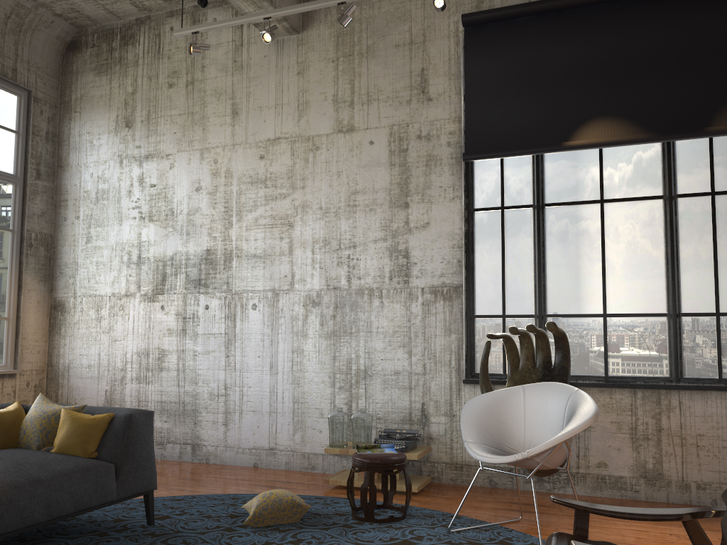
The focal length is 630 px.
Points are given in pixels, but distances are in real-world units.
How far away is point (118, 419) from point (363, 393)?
8.51 ft

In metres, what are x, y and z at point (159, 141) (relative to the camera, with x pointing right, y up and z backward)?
(-2.40, 1.78, -7.41)

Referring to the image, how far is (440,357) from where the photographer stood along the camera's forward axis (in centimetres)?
602

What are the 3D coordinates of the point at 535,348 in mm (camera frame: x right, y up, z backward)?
(1588, -517, -5804)

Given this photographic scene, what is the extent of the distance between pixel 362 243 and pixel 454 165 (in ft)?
3.89

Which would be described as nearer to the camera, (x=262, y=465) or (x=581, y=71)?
(x=581, y=71)

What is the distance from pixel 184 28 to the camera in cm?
609

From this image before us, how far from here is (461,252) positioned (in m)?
6.02

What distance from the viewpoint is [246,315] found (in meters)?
6.81

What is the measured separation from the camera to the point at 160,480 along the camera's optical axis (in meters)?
5.94

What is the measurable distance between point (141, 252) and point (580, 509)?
593 centimetres

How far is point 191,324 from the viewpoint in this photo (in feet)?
23.1

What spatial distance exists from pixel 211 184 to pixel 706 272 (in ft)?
16.6

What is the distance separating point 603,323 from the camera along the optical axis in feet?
18.4

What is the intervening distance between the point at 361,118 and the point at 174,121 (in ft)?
7.74

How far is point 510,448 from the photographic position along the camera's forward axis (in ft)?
14.8

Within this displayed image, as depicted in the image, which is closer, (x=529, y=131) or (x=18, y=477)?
(x=18, y=477)

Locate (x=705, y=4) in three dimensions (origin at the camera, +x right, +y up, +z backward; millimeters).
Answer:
(2930, 2471, -5394)

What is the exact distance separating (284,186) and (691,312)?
4127mm

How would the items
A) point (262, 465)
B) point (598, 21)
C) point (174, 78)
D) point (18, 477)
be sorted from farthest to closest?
1. point (174, 78)
2. point (262, 465)
3. point (598, 21)
4. point (18, 477)

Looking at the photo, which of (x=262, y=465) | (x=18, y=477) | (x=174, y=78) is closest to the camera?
(x=18, y=477)

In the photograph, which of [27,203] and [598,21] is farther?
[27,203]

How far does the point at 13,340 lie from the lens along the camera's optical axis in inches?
290
